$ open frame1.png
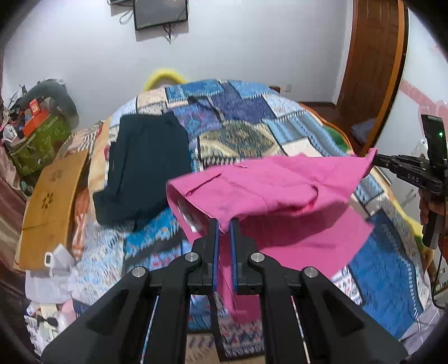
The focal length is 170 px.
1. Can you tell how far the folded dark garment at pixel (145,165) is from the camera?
14.6 inches or so.
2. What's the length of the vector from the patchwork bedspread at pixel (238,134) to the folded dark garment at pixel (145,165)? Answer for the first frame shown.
Around 9.6 inches.
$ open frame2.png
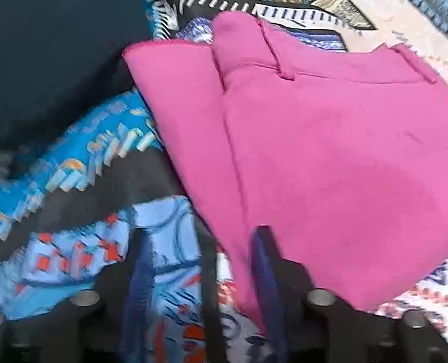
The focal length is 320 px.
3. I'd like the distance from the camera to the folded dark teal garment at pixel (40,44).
I'd estimate 9.3 inches.
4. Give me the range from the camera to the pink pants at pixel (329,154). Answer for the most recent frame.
5.6 inches, roughly.
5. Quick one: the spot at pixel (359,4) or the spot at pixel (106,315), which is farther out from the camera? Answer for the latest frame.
The spot at pixel (359,4) is the more distant one.
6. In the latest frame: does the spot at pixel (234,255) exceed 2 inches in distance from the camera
yes
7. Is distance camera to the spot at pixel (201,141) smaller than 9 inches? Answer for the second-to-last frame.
no
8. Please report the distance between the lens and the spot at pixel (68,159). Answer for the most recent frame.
Roughly 7.2 inches from the viewpoint.
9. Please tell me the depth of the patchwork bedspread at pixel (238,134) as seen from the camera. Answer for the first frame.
That's 17.1 inches.
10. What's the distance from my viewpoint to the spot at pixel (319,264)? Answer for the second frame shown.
It's about 4.6 inches away.
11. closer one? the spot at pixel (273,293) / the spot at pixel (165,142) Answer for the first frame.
The nearer one is the spot at pixel (273,293).
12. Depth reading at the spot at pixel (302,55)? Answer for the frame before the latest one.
It's about 52.6 inches away.
